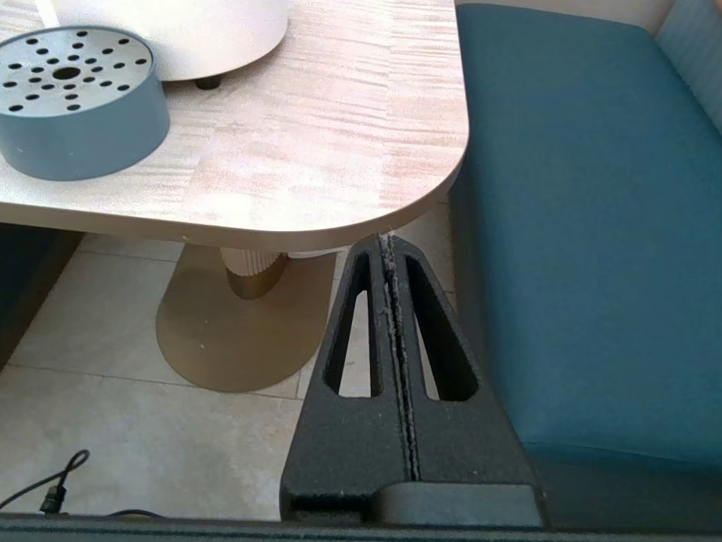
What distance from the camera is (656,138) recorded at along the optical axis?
88.4 cm

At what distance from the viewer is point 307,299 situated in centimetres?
112.2

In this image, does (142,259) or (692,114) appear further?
(142,259)

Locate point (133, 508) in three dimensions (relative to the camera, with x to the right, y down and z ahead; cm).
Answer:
(-40.6, 42.2, 83.5)

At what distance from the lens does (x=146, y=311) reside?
1.07m

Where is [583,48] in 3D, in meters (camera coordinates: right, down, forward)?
(0.485, -0.487, 1.082)

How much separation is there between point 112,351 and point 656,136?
3.739ft

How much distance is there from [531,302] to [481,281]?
0.288 feet

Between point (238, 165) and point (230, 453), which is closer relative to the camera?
point (238, 165)

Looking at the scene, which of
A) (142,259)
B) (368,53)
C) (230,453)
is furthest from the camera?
(142,259)

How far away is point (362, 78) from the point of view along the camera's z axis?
0.43 meters

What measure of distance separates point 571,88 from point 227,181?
87.0 centimetres

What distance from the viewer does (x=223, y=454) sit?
0.89 meters

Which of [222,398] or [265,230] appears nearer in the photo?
[265,230]

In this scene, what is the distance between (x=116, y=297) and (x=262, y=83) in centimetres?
85.4

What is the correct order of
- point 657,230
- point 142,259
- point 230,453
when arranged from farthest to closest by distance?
point 142,259
point 230,453
point 657,230

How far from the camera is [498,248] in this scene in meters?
0.71

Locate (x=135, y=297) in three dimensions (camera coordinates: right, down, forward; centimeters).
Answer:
(-52.2, 6.2, 109.2)

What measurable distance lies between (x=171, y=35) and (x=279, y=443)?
747mm

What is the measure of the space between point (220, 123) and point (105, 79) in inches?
3.43

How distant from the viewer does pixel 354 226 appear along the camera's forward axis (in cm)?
31.7

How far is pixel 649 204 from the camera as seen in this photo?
2.519ft

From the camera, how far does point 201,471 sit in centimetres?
86.9
